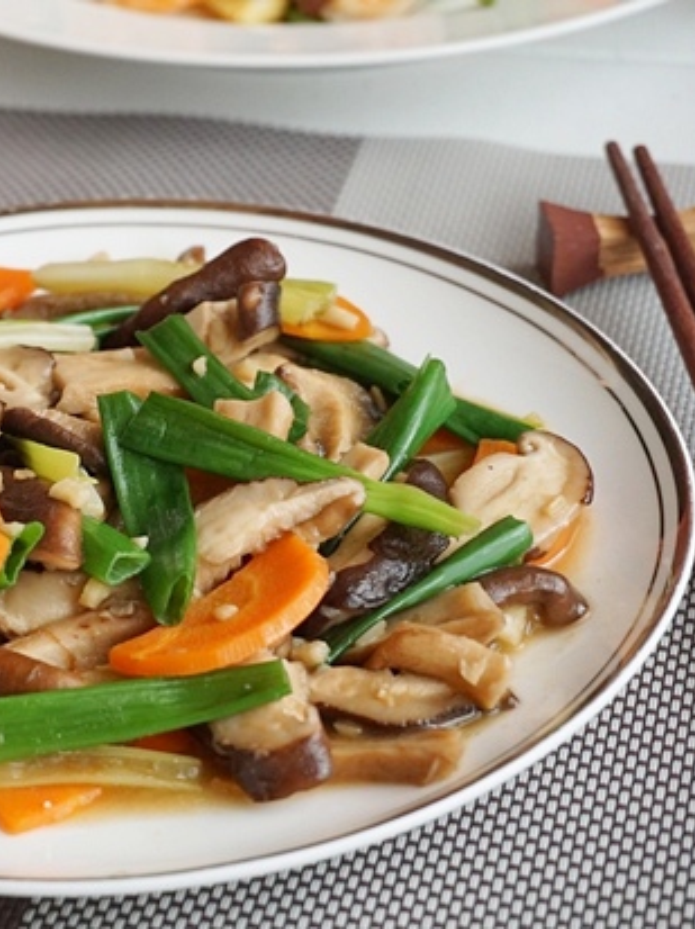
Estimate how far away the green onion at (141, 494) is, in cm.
48.8
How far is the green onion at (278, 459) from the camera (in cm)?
50.8
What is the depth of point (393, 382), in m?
0.54
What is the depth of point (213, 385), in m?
0.54
